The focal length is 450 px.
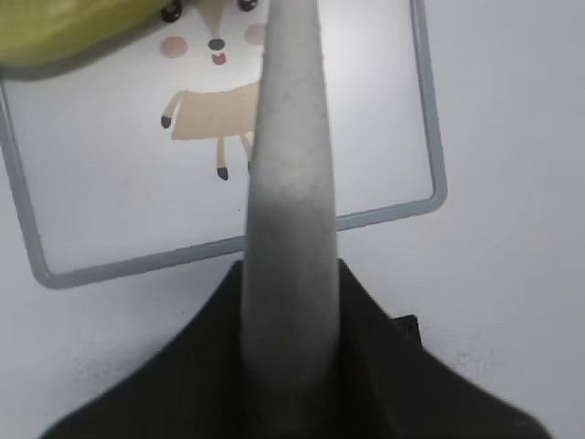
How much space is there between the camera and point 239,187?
9.25 inches

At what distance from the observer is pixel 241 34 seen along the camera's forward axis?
0.741 ft

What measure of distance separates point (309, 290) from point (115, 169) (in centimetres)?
18.0

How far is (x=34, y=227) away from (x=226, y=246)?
0.322ft

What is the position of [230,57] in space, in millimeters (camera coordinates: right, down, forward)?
(-32, -73, 227)

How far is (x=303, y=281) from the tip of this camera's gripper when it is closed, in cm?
4.2

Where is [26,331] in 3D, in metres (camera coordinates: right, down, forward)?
(-0.143, 0.069, 0.243)

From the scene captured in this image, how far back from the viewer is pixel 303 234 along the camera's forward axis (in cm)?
8.2

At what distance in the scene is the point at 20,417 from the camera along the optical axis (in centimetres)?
24.8

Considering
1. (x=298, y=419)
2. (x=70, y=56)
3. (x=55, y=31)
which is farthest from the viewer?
(x=70, y=56)

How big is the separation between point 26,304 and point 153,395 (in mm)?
217

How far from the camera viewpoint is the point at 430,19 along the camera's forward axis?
0.232 meters

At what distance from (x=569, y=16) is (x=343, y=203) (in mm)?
153

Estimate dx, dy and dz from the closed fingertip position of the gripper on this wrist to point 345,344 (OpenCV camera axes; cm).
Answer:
(1.1, 0.1, -3.8)

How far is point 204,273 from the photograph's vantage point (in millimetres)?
244

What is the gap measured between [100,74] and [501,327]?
253 mm

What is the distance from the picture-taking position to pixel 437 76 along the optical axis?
0.772 feet

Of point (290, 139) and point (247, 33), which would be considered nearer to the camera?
point (290, 139)

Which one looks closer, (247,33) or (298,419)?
(298,419)

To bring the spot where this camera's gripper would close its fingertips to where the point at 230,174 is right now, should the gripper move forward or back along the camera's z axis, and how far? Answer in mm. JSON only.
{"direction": "forward", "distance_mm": 113}

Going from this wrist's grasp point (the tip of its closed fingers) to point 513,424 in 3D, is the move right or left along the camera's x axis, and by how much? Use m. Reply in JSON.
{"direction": "right", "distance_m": 0.028}

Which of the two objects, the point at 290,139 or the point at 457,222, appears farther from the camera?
the point at 457,222

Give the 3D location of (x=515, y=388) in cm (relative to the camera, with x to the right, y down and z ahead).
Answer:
(12.7, 10.6, 25.9)

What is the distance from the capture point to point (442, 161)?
239 millimetres

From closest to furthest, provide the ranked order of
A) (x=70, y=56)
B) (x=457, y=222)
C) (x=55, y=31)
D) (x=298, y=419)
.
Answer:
(x=298, y=419) → (x=55, y=31) → (x=70, y=56) → (x=457, y=222)

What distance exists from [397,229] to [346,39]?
103mm

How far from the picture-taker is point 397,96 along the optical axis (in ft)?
0.767
